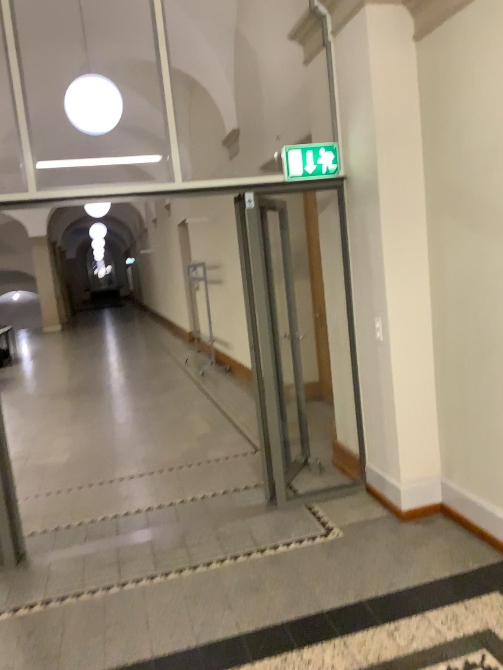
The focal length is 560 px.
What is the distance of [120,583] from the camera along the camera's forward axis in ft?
9.90

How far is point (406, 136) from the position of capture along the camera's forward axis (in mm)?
3229

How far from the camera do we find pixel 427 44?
3070 millimetres

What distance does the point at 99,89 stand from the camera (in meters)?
4.75

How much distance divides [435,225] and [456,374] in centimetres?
87

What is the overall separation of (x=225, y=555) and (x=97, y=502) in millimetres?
1362

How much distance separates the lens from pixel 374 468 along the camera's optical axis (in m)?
3.80

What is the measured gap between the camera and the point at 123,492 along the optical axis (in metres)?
4.25

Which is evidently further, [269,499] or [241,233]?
[269,499]

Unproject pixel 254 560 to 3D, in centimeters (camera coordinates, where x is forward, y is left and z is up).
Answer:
(310, -2, -130)

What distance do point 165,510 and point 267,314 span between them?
60.8 inches

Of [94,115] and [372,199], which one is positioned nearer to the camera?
[372,199]

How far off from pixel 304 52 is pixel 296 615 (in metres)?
3.21

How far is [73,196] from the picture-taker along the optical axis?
3.26 meters

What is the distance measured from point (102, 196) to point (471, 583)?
285 centimetres

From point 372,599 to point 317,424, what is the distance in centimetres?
232

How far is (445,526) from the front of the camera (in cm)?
326

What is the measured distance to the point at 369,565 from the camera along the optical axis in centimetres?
294

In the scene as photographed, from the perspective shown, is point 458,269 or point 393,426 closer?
point 458,269

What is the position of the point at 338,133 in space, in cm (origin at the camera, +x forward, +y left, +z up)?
(364, -57, 127)

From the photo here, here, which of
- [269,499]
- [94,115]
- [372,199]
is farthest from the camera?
[94,115]

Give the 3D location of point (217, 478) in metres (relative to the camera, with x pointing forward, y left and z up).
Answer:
(4.33, 0.26, -1.18)

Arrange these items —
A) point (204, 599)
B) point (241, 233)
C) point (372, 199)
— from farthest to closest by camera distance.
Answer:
point (241, 233)
point (372, 199)
point (204, 599)
